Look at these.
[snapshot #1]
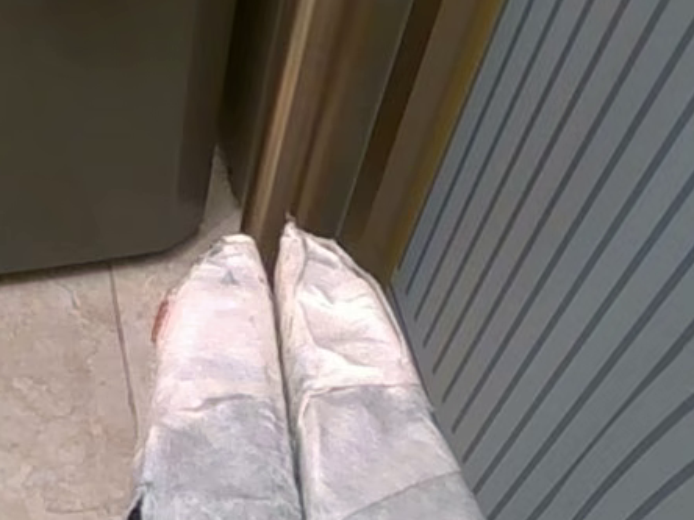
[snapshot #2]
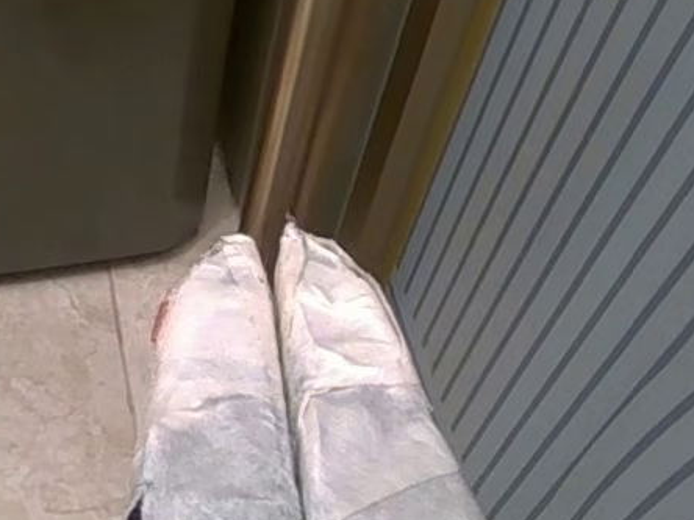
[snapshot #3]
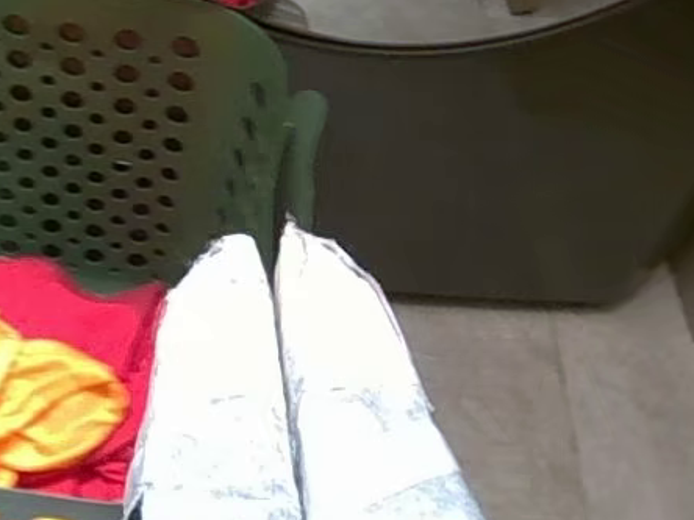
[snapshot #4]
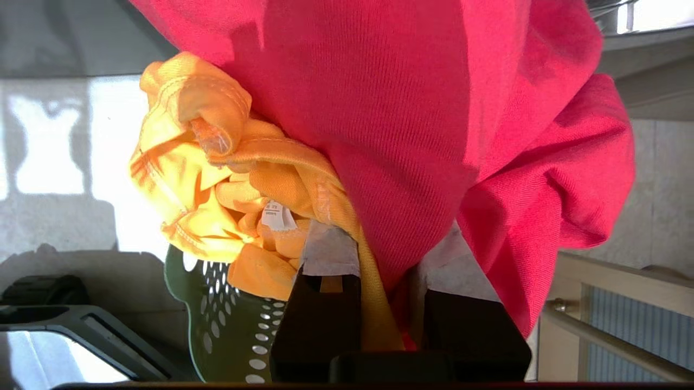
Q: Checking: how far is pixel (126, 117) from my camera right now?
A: Around 0.591 m.
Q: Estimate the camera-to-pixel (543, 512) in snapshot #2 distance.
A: Around 0.294 m.
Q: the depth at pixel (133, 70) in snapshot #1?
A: Around 0.728 m.
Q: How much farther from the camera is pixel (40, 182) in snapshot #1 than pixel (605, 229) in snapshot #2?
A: 0.524 m.
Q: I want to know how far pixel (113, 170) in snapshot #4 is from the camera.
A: Around 0.587 m.
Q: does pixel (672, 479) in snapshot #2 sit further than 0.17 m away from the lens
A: Yes.
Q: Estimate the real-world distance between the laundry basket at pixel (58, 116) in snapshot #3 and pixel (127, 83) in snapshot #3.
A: Around 0.064 m.
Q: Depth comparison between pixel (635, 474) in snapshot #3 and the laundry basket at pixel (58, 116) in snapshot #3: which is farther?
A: Pixel (635, 474) in snapshot #3.
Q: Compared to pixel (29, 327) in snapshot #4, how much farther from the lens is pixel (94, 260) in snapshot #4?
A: Around 0.236 m.
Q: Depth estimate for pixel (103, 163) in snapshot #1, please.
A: Around 0.789 m.
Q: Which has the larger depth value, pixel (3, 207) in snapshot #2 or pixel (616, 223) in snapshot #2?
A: Pixel (3, 207) in snapshot #2.
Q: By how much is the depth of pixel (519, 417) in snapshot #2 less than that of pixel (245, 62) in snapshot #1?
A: 0.493 m.
